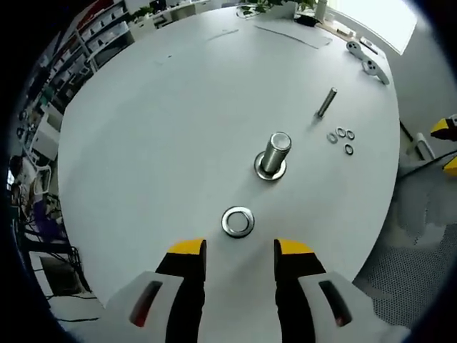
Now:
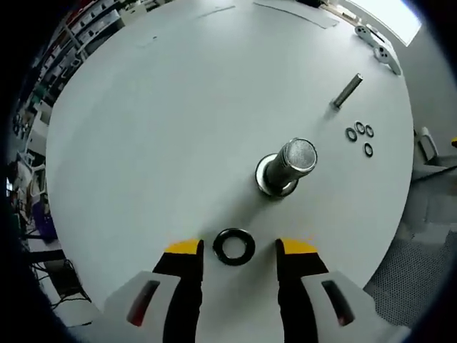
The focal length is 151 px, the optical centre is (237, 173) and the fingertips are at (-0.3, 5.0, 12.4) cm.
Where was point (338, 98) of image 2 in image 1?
[321, 109]
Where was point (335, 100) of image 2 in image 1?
[319, 111]
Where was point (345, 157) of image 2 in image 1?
[327, 157]
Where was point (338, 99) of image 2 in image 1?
[320, 110]
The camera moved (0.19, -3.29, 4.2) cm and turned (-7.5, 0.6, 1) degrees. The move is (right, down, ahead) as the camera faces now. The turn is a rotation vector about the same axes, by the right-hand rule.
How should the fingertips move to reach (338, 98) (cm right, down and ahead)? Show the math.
Same point in image 1: (321, 109)
Lens distortion: too large to triangulate
Depth by eye ≈ 13.2 cm
Right of the camera ≈ 11.9 cm
Down from the camera ≈ -8.9 cm
Offset = (right, down, depth) - fingertips = (11.9, -8.9, 13.2) - (-0.3, 5.0, 12.4) = (12.2, -13.9, 0.8) cm
Would the fingertips close on that exact spot? no
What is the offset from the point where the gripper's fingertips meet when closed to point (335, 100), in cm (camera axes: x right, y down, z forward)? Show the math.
Same point in image 1: (319, 111)
Lens distortion: too large to triangulate
Depth by eye ≈ 13.9 cm
Right of the camera ≈ 11.9 cm
Down from the camera ≈ -8.9 cm
Offset = (right, down, depth) - fingertips = (11.9, -8.9, 13.9) - (-0.3, 5.0, 12.4) = (12.2, -13.9, 1.5) cm
Would the fingertips close on that exact spot? no
